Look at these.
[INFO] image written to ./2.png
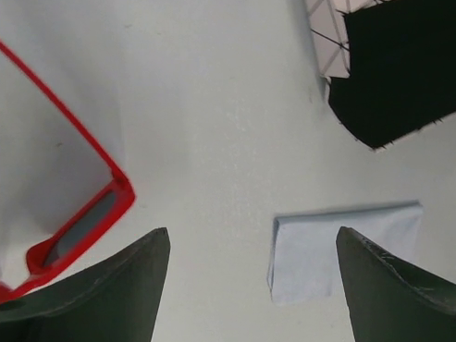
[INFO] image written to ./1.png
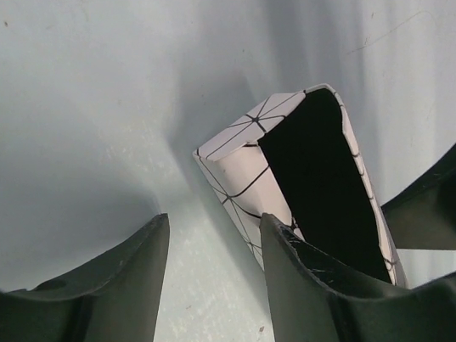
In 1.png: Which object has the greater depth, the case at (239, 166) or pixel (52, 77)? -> The case at (239, 166)
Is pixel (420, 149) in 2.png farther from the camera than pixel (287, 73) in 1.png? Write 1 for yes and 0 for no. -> 1
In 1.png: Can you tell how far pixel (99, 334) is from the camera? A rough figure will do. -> Around 64 mm
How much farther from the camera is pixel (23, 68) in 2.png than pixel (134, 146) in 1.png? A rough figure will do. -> 45 mm
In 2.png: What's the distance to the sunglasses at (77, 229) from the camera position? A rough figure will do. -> Around 197 mm
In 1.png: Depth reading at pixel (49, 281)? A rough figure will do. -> Around 74 mm
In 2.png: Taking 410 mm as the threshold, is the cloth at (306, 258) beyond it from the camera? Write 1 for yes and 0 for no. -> 0
